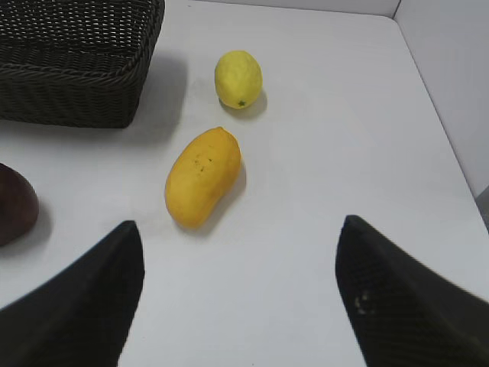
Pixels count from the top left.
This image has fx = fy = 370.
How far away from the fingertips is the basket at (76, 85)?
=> About 33.3 centimetres.
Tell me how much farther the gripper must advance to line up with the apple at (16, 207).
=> About 20.0 centimetres.
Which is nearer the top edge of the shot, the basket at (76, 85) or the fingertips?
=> The basket at (76, 85).
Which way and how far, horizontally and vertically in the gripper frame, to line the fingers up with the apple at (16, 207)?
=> 19.9 centimetres left, then 9.8 centimetres down.
